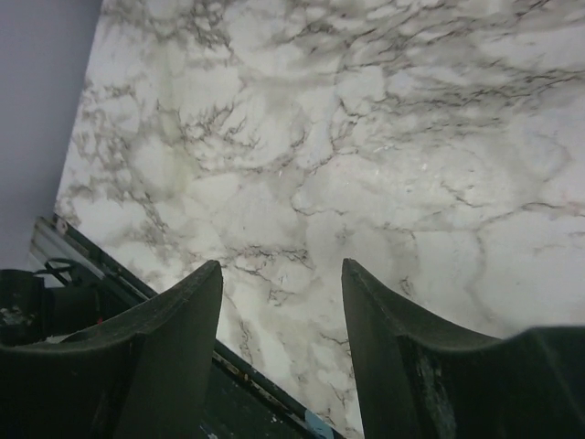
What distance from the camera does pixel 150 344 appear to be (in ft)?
0.248

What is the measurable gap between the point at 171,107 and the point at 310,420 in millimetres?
375

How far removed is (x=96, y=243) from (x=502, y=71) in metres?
0.531

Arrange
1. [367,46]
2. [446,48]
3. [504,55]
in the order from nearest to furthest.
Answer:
[504,55] → [446,48] → [367,46]

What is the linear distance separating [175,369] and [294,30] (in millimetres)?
326

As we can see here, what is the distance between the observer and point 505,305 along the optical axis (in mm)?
212

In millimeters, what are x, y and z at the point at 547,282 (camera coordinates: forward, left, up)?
(201, -143, -34)

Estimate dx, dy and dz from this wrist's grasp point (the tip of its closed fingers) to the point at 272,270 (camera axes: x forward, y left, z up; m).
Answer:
(0.171, 0.014, -0.024)

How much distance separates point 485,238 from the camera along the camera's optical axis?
22.2 cm

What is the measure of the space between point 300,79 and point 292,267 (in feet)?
0.552

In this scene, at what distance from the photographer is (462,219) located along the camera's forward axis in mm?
231

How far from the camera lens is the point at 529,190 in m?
0.211

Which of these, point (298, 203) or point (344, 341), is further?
point (298, 203)

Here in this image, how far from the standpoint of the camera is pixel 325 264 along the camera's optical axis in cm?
28.9

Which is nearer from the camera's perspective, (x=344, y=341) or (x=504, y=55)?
(x=504, y=55)

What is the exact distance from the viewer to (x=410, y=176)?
254 mm

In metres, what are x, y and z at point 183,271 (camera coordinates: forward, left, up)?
(0.395, 0.123, -0.055)

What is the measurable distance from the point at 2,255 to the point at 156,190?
1.377 ft

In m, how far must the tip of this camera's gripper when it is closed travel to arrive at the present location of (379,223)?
0.136

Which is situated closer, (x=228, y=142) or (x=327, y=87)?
(x=327, y=87)

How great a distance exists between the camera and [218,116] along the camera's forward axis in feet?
1.263

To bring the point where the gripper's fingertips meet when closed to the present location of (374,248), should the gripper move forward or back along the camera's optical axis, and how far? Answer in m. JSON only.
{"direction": "forward", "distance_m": 0.116}

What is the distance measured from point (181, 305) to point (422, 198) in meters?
0.196

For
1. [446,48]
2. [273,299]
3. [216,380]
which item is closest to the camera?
[446,48]

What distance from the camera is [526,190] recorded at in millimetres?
212

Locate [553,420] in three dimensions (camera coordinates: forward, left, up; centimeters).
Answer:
(3.2, -2.3, -1.8)

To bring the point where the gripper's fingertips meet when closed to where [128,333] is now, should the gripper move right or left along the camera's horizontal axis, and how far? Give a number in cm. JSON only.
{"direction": "left", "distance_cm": 3.0}
